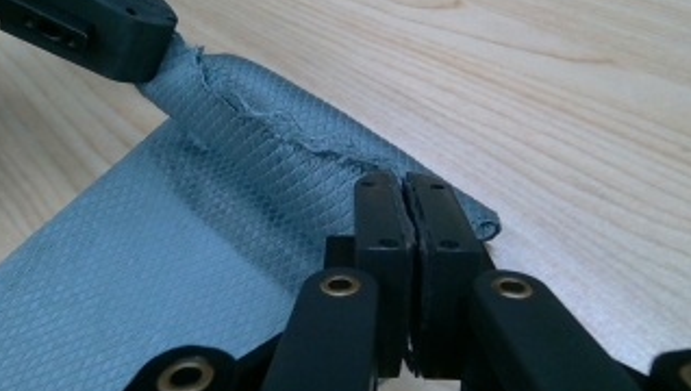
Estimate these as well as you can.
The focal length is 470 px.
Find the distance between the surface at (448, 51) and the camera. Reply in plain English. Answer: In camera coordinates, the surface at (448, 51) has a depth of 0.186 meters.
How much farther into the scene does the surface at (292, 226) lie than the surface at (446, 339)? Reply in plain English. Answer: The surface at (292, 226) is farther from the camera than the surface at (446, 339) by 0.056 meters.
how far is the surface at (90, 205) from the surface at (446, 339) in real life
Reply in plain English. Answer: The distance of the surface at (446, 339) from the surface at (90, 205) is about 0.144 meters.
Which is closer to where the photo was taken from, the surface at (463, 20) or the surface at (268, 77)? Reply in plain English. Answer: Comparing the surface at (463, 20) and the surface at (268, 77), the smaller distance from the camera belongs to the surface at (268, 77).
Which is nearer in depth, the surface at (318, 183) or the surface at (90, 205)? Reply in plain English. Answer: Depth-wise, of the surface at (318, 183) and the surface at (90, 205), the nearer is the surface at (318, 183).
